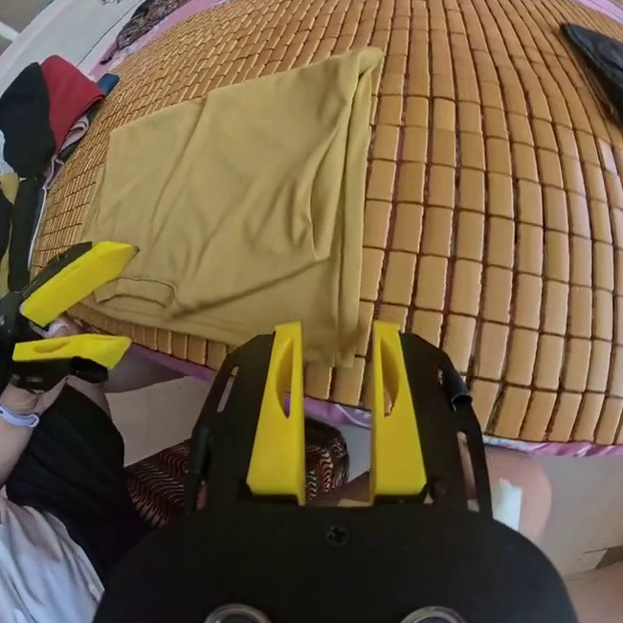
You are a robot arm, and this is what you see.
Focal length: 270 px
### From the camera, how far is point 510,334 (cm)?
The camera is 14.3 cm from point 510,334.

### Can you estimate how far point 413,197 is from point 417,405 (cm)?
They're about 15.5 cm apart.

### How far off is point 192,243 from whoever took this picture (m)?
Close to 0.233 m.

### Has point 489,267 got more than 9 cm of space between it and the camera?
Yes.

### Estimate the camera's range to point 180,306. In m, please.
0.227 m.

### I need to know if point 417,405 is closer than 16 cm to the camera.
Yes.

